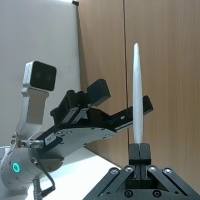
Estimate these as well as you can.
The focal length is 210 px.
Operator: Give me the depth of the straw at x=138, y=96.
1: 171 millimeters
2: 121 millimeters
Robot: 1
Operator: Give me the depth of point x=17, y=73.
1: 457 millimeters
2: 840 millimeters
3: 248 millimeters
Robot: 2
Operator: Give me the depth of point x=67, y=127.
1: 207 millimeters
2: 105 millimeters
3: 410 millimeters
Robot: 1
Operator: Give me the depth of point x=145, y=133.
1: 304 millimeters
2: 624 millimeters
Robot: 2
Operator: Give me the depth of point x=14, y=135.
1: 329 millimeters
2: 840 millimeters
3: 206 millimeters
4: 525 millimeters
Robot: 1
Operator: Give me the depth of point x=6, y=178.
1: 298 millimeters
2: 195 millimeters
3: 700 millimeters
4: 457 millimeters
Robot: 1
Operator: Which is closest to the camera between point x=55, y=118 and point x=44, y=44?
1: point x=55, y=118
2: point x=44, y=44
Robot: 1
